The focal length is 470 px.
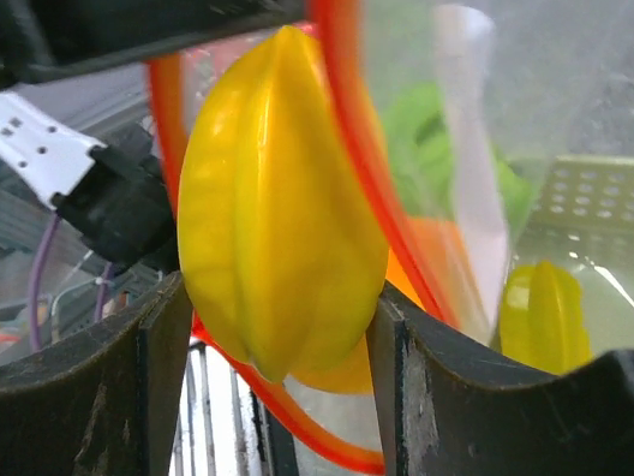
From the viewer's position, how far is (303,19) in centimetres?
13.5

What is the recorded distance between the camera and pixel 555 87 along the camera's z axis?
41.1 centimetres

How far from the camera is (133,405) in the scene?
9.0 cm

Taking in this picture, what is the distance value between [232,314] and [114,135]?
1.896 feet

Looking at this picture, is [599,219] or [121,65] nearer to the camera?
[121,65]

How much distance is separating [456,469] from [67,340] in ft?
0.237

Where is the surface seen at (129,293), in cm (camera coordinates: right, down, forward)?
(-19.6, 5.8, 48.7)

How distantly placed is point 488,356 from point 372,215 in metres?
0.050

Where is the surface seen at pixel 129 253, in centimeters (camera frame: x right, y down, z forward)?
(-14.4, 1.1, 35.7)

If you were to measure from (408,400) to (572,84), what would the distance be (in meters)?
0.410

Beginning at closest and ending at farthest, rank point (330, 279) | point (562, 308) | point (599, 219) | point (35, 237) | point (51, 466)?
1. point (51, 466)
2. point (330, 279)
3. point (562, 308)
4. point (599, 219)
5. point (35, 237)

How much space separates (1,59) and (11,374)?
0.305 feet

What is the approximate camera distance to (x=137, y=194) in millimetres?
350

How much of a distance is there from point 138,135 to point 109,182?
0.274 metres

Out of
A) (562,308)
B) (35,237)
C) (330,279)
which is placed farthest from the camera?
(35,237)

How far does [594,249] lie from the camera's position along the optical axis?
0.345 m

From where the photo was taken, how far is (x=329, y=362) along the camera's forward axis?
5.01 inches

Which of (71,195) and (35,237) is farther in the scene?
(35,237)

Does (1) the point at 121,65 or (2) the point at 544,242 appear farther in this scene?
(2) the point at 544,242

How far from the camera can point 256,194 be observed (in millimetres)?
105

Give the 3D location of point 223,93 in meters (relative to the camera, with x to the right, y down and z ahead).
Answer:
(-0.023, -0.036, 0.116)

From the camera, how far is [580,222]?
13.67 inches

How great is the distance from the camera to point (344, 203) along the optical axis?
0.385ft
